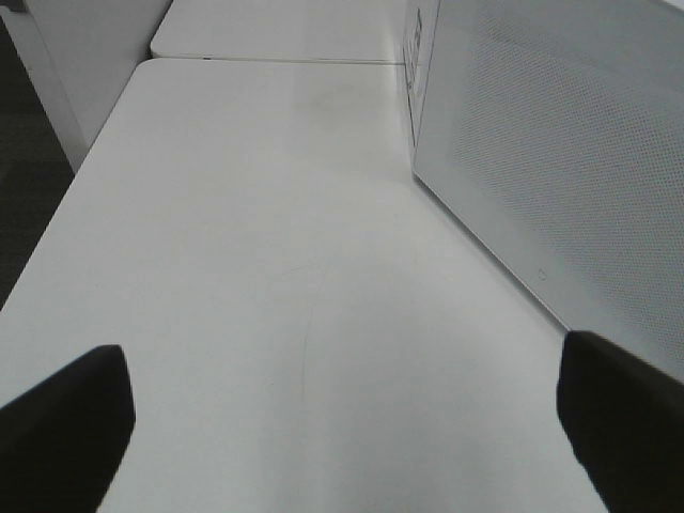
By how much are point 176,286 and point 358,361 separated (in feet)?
0.550

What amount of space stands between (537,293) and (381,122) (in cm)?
27.8

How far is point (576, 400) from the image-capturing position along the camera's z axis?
113 mm

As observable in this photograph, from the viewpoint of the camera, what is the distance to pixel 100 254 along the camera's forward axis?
472mm

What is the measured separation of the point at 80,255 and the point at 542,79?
0.402 meters

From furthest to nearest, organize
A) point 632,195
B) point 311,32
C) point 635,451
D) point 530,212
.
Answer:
point 311,32 > point 530,212 > point 632,195 > point 635,451

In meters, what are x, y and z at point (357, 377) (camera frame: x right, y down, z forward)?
(0.013, 0.108, 0.395)

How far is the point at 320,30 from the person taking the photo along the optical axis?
30.03 inches

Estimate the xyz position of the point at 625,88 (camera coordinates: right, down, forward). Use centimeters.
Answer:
(16.3, -8.3, 30.4)

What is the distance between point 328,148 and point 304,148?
0.027m

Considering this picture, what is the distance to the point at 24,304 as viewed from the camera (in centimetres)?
43.6

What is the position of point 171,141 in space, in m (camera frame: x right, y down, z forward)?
(-0.186, -0.101, 0.584)

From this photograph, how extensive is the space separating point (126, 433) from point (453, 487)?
28.3 centimetres

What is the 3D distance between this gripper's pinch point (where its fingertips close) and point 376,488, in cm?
25.9

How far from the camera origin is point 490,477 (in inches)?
13.72

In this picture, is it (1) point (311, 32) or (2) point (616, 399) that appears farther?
(1) point (311, 32)

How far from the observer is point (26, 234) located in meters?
1.373

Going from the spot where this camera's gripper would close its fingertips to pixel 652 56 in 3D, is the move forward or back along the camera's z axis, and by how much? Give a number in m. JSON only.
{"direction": "forward", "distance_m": 0.164}

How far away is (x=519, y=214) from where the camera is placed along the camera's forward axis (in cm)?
42.0

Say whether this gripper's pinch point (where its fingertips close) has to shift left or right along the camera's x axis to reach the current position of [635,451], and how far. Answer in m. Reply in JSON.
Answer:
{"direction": "right", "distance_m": 0.052}

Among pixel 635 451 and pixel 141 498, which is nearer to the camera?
pixel 635 451

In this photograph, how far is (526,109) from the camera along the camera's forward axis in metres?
0.374

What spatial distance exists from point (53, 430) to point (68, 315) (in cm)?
37.8

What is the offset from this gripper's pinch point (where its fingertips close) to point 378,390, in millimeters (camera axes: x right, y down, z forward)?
(29, 84, 267)

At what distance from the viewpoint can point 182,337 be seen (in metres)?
0.416

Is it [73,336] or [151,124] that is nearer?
[73,336]

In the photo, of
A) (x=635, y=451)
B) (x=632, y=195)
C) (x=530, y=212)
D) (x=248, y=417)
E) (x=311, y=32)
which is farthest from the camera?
(x=311, y=32)
